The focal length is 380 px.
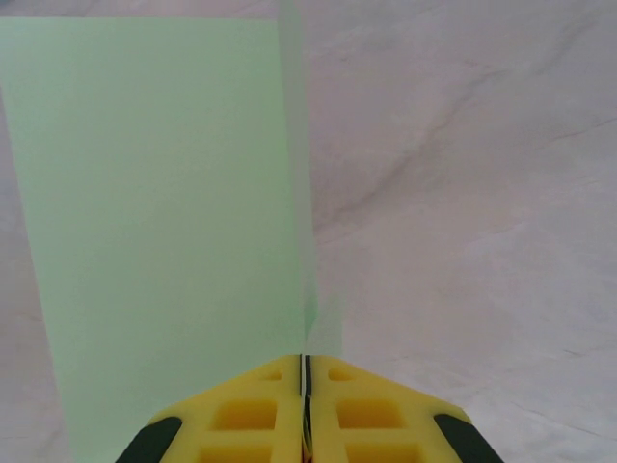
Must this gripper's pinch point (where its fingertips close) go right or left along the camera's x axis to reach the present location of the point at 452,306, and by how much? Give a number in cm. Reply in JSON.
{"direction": "right", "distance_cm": 9.5}

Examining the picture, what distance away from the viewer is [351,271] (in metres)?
0.267

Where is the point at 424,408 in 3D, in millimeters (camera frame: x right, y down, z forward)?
(21, 30, 64)

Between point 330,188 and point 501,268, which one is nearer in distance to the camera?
point 501,268

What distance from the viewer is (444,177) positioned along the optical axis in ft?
0.828

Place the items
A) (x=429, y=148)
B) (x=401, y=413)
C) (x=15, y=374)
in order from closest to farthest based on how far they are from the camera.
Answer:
(x=401, y=413), (x=429, y=148), (x=15, y=374)

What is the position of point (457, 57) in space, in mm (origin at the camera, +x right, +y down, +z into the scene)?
(106, -121, 259)

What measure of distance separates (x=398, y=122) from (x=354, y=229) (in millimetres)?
82

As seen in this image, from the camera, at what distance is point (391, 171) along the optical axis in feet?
0.871

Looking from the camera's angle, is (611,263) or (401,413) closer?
(401,413)

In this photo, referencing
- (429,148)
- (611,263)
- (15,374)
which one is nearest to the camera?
(611,263)

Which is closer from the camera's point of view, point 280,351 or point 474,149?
point 474,149

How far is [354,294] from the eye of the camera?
264 millimetres

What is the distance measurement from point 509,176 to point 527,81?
63mm

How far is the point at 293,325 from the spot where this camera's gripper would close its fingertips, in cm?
17.9

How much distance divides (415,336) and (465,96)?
0.163 meters

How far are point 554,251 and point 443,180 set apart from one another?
78mm

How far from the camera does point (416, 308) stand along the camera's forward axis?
0.249 meters

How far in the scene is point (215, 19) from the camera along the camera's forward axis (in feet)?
1.107

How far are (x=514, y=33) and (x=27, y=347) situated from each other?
49.7 centimetres

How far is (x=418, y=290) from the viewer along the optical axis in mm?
249

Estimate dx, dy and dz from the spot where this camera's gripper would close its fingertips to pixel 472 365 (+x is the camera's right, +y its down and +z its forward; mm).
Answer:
(104, 47, 140)

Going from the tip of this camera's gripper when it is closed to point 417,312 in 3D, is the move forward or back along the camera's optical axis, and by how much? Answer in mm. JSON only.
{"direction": "forward", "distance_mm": 155}

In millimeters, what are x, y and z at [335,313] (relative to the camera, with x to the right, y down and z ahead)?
(22, 56, 267)

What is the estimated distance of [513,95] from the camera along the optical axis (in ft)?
0.798

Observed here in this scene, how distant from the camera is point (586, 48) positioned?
0.232m

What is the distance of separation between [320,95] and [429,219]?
12.7cm
